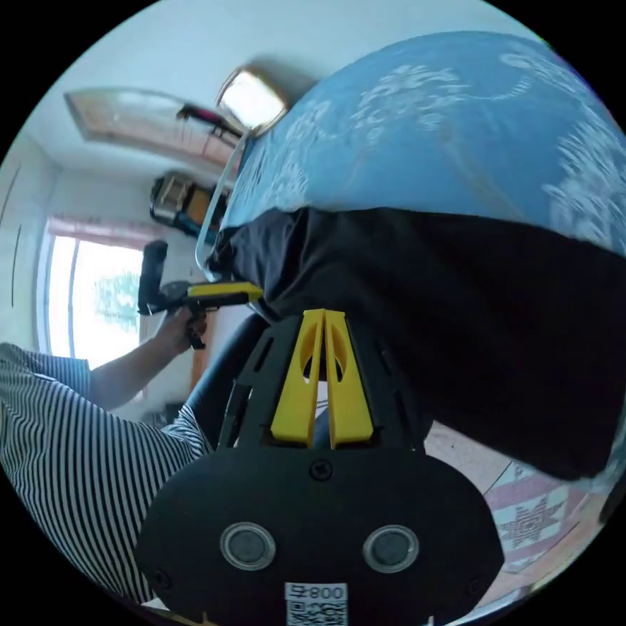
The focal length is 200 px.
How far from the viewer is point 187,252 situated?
3203 mm

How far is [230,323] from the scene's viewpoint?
2.75m

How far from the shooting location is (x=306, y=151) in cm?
54.1

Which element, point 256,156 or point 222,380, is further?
point 256,156

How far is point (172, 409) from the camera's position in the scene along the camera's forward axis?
324.0cm

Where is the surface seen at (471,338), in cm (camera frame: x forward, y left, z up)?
(17.1, -17.0, -2.7)

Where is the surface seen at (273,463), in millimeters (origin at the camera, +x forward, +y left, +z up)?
(45, 12, -42)

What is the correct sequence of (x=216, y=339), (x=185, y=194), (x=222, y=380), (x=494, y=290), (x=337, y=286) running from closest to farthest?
(x=494, y=290) < (x=337, y=286) < (x=222, y=380) < (x=185, y=194) < (x=216, y=339)

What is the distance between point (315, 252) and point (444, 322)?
0.872ft

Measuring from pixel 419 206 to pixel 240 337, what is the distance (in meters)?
0.54

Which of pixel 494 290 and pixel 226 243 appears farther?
pixel 226 243

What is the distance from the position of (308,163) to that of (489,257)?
57.7cm

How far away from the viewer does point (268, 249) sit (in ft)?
1.71

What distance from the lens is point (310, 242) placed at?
0.39 meters

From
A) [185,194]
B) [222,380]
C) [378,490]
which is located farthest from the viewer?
[185,194]

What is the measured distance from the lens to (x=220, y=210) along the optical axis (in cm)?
261.1

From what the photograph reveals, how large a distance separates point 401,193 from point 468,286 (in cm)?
19.3

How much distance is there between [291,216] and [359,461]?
19.72 inches

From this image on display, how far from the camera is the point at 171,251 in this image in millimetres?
2991

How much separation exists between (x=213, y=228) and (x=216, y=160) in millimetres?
1052

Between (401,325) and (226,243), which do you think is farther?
(226,243)

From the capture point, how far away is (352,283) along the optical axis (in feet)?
1.00

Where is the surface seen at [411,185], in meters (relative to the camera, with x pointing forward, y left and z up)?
(0.259, -0.155, 0.206)
